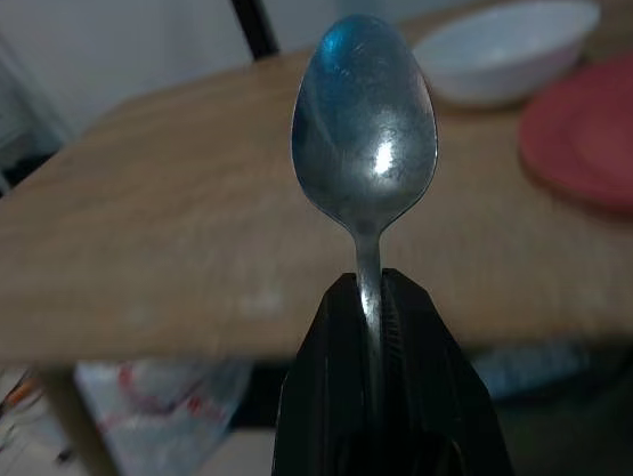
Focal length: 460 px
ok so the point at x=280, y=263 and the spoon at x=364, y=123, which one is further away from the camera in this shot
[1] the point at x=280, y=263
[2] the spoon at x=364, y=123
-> [1]
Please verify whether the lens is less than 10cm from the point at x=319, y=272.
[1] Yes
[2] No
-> [2]
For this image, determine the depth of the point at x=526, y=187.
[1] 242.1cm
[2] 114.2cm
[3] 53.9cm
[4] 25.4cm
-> [4]
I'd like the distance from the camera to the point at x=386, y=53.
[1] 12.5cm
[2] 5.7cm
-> [1]
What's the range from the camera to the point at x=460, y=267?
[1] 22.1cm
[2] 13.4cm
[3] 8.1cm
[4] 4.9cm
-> [1]
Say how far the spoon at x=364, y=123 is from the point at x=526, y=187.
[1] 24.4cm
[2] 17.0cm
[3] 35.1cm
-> [2]
